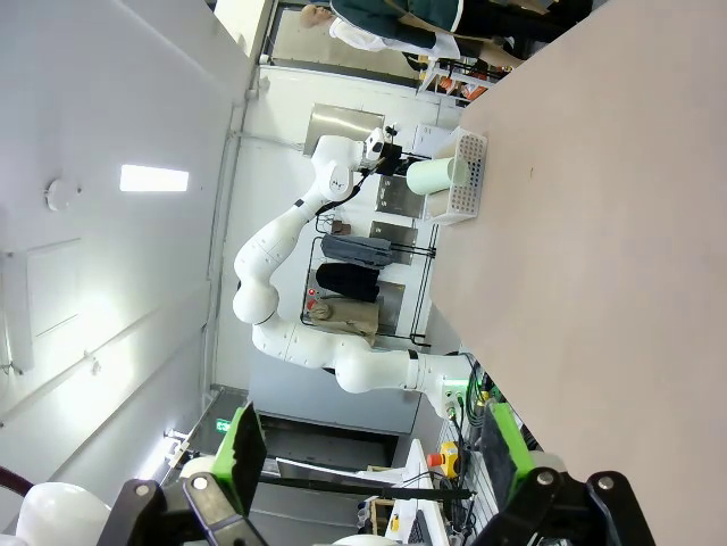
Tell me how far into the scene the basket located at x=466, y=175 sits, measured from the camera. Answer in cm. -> 88.1 cm from the camera.
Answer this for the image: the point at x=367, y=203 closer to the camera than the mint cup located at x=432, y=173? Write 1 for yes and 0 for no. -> 0
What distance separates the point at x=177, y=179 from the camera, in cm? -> Close to 274.3 cm.
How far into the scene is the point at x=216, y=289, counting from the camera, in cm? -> Estimated at 416.6 cm.
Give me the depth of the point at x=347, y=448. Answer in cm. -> The point at x=347, y=448 sits about 513.1 cm away.
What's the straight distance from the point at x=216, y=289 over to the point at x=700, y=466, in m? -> They're about 4.348 m apart.
